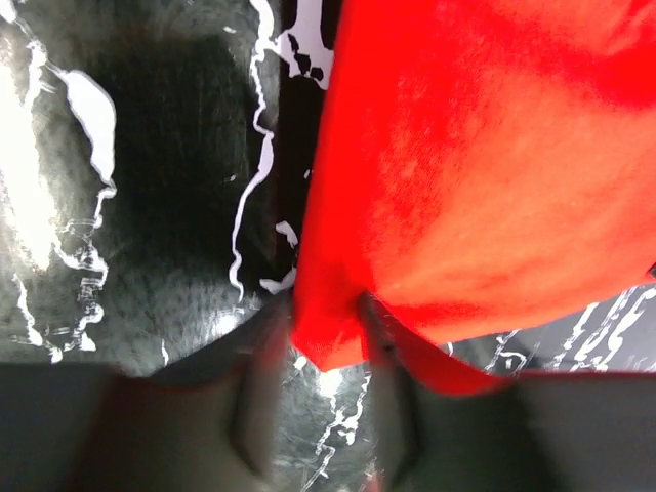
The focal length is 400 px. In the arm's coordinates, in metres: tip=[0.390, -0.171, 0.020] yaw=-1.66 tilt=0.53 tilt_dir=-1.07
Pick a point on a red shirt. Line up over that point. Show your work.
Red shirt: at (482, 154)
Where the gripper would land: (324, 301)
Error right in the picture: about 0.059 m
Error up in the picture: about 0.049 m
Picture right, in the arm's axes = (cos(yaw), sin(yaw)) = (cos(-1.66), sin(-1.66)) = (-0.089, -0.996)
Picture up, in the arm's axes = (-sin(yaw), cos(yaw)) = (0.996, -0.089)
Move = error right * picture right + error up * picture up = 0.059 * (-0.089, -0.996) + 0.049 * (0.996, -0.089) = (0.044, -0.063) m
New position = tip + move = (0.390, -0.171) + (0.044, -0.063) = (0.434, -0.234) m
Length of the move = sqrt(0.044^2 + (-0.063)^2) = 0.077 m
Lined up to begin with (within 0.02 m)? 0.077 >= 0.02, so no
